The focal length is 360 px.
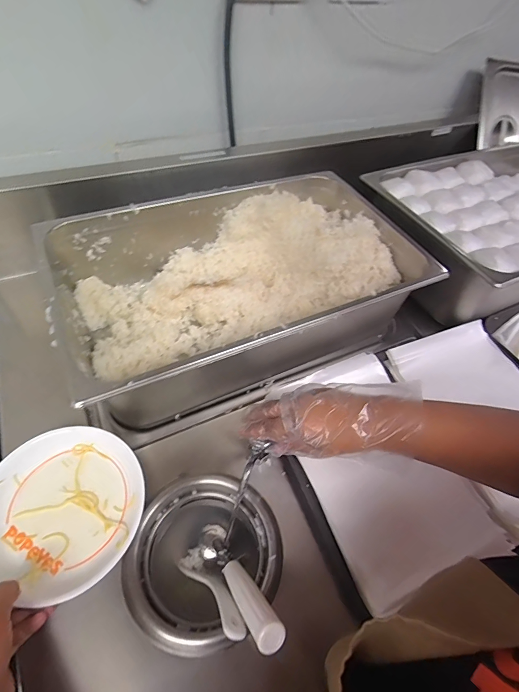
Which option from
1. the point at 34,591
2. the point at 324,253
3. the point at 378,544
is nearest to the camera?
the point at 34,591

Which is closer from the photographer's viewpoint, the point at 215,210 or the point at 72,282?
the point at 72,282

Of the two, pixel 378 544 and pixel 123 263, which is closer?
pixel 378 544

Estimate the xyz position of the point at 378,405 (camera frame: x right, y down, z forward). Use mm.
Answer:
(122, 60, 365)

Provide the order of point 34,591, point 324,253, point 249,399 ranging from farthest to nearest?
point 324,253 → point 249,399 → point 34,591

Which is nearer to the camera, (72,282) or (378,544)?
(378,544)

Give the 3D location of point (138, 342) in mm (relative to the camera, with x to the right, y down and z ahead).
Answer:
(-180, -6, 532)

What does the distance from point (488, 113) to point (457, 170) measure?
259 mm

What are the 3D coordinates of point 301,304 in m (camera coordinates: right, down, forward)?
(0.074, -0.072, 0.622)

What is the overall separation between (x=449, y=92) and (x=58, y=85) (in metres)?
0.853

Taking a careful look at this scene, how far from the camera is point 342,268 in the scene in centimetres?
58.8

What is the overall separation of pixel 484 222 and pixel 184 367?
1.909 ft

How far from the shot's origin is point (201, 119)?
0.661 m

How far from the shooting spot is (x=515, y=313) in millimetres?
656

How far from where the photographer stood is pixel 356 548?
404 millimetres

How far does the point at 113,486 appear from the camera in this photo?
0.421 meters

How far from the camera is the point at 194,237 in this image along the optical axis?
2.083 feet

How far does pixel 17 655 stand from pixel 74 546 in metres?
0.093

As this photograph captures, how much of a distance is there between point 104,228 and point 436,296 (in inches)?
21.88

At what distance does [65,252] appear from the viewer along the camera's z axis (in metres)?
0.528

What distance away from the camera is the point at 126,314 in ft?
1.941

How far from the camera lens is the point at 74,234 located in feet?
1.754

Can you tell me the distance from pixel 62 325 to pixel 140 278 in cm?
24.2
